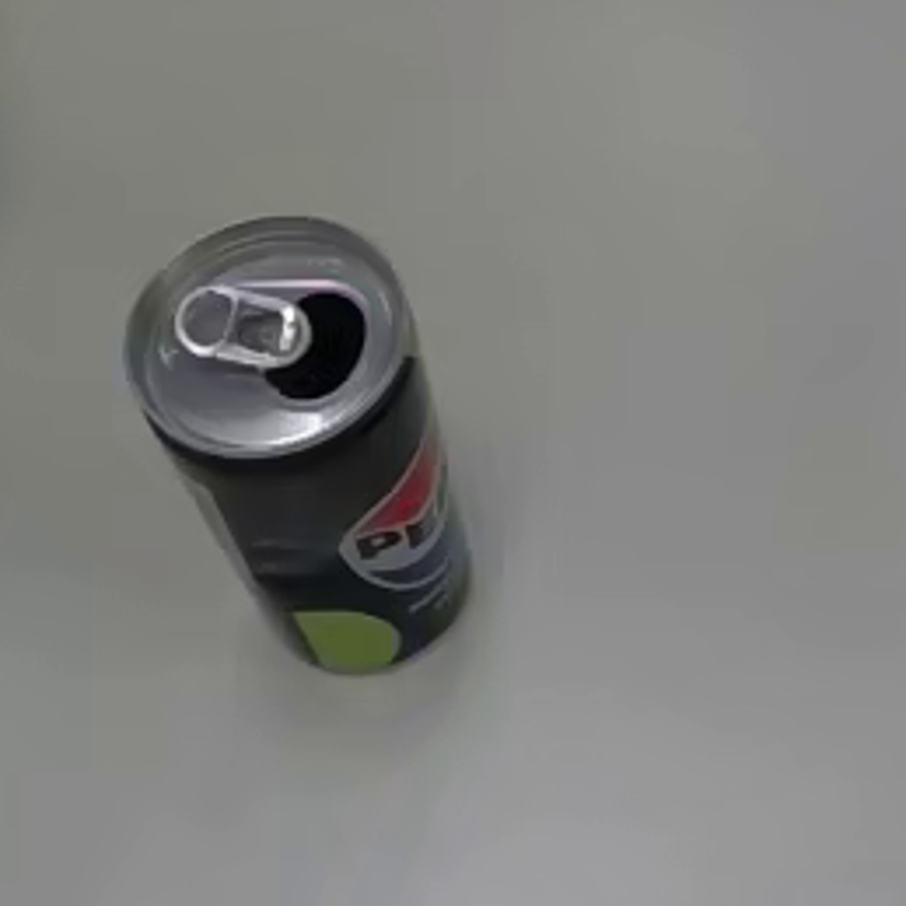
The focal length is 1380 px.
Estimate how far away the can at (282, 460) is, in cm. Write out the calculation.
Real size ≈ 4.7 cm
Edges: (200, 502), (426, 389)
Size in the image = sqrt((426 - 200)^2 + (502 - 389)^2) = 253 px
Distance from the camera = focal length * real size / size in the image = 1380 * 4.7 / 253 = 25.6 cm
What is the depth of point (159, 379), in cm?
24.6
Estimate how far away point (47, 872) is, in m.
0.315
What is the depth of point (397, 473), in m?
0.258
